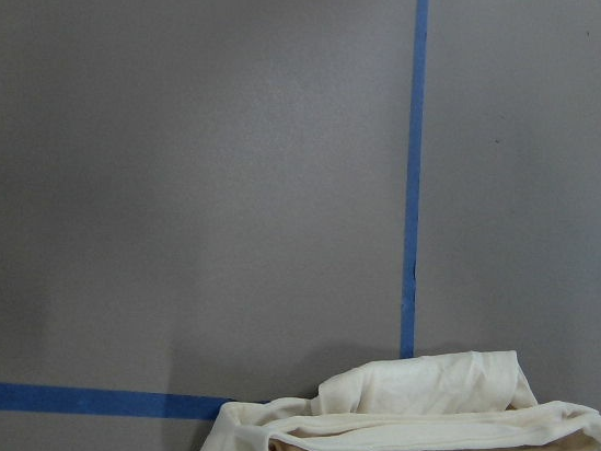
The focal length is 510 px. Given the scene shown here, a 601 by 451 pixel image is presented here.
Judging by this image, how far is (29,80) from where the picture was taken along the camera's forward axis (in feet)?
0.71

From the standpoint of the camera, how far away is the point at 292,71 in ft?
0.92

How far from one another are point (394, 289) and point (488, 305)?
76mm

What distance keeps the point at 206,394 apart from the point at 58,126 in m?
0.13

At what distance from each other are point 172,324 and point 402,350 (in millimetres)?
131

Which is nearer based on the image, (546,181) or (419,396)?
(419,396)

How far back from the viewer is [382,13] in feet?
1.05

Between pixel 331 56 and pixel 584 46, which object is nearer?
pixel 331 56

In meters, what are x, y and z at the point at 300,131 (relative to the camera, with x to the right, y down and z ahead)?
(0.000, -0.051, 0.277)

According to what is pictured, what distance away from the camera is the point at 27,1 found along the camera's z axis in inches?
8.67

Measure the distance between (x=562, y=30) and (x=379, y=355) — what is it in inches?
12.55

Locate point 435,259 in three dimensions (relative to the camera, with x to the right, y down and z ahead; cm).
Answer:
(8.2, 2.1, 30.9)

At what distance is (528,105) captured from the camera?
377 millimetres

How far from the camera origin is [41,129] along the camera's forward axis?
21.5 centimetres

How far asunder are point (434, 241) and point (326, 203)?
0.08m

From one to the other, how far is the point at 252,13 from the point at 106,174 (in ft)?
0.39

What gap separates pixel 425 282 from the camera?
0.991 ft

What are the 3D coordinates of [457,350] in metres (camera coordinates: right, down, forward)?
(0.094, 0.075, 0.306)

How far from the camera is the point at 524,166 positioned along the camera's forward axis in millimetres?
364

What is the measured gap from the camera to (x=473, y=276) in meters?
0.32

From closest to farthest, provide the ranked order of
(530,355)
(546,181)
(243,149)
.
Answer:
1. (243,149)
2. (530,355)
3. (546,181)

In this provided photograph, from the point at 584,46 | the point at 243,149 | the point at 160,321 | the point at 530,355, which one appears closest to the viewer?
the point at 160,321

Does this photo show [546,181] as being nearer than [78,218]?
No
